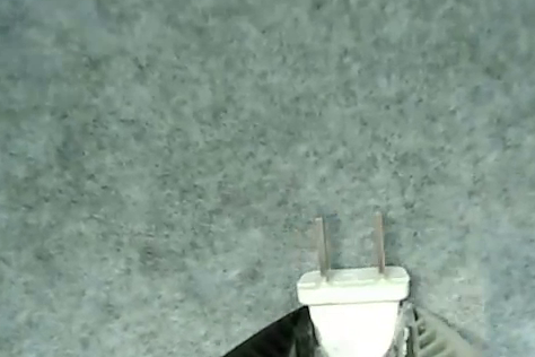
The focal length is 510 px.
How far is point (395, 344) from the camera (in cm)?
11.5
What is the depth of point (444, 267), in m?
0.11
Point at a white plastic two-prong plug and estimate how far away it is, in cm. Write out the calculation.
Location: (353, 303)
Opposite edges: (310, 311), (396, 330)
Size in the image = √((396 − 310)² + (330 − 311)²) = 88 px
Real size ≈ 1.9 cm
Distance = focal length × real size ÷ size in the image = 510 × 1.9 ÷ 88 = 11.0 cm
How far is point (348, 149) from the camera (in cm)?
10.5
